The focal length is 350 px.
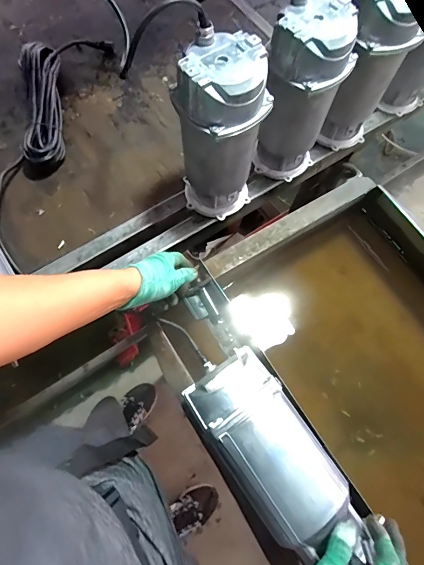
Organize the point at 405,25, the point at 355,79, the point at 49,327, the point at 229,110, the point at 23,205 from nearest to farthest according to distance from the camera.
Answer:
the point at 49,327
the point at 229,110
the point at 405,25
the point at 355,79
the point at 23,205

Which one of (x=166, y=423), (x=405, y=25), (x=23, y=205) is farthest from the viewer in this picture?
(x=166, y=423)

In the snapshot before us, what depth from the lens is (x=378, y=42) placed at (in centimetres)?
56.2

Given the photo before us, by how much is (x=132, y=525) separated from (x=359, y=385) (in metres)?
0.612

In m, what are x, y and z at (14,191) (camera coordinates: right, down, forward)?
(-0.398, -0.185, 0.710)

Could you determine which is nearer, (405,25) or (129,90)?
(405,25)

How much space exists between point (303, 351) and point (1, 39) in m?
1.099

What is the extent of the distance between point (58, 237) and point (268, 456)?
535 mm

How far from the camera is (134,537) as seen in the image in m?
0.368

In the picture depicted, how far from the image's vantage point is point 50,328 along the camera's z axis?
1.327 feet

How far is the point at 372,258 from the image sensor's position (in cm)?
83.6

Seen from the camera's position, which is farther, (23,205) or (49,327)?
(23,205)

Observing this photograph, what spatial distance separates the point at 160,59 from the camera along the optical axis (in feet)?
2.878

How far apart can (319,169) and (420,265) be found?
1.050 ft

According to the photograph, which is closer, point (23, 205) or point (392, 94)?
point (23, 205)

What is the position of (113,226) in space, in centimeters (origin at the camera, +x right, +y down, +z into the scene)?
(-19.8, -11.3, 70.5)

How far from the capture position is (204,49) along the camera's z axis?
465 mm

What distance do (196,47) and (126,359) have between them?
1.111m

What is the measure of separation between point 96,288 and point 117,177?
0.371 m

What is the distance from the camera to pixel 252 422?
457mm

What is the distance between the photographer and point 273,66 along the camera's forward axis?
1.732 feet

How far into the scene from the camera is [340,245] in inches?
33.23

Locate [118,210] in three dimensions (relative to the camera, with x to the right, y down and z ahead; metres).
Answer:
(-0.189, -0.147, 0.714)
